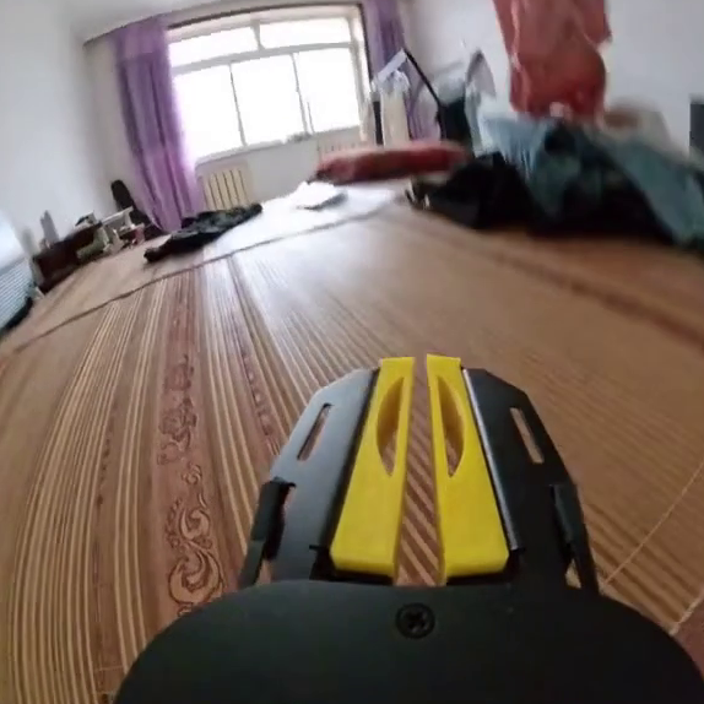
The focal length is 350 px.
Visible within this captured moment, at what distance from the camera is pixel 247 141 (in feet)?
14.53

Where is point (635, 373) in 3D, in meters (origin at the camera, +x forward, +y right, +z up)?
(0.347, 0.362, -0.026)

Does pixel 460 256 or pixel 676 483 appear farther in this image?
pixel 460 256

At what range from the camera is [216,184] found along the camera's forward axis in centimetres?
449.2

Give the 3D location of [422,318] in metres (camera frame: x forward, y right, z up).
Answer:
(0.555, 0.114, 0.056)

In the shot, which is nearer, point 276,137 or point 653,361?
point 653,361

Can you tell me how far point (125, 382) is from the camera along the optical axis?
56.3 cm

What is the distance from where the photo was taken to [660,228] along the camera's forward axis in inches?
24.04

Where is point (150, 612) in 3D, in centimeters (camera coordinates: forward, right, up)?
(23.1, -19.1, -22.4)

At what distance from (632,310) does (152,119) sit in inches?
212.41

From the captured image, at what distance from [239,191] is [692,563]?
5473 millimetres

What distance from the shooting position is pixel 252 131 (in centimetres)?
439.2

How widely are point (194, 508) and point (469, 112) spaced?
13.417 feet

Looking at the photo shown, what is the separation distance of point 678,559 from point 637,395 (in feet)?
0.70

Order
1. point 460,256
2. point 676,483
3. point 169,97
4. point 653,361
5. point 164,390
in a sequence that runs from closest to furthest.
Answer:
point 676,483
point 653,361
point 164,390
point 460,256
point 169,97

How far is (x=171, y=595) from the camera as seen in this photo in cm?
24.2

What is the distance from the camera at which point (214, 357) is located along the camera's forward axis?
57.7cm

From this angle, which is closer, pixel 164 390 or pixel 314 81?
pixel 164 390

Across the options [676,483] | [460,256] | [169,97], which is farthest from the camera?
[169,97]

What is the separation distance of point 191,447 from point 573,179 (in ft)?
3.28

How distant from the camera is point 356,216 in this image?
1212 mm

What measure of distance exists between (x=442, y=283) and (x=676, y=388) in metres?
0.45

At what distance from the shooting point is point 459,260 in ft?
2.37
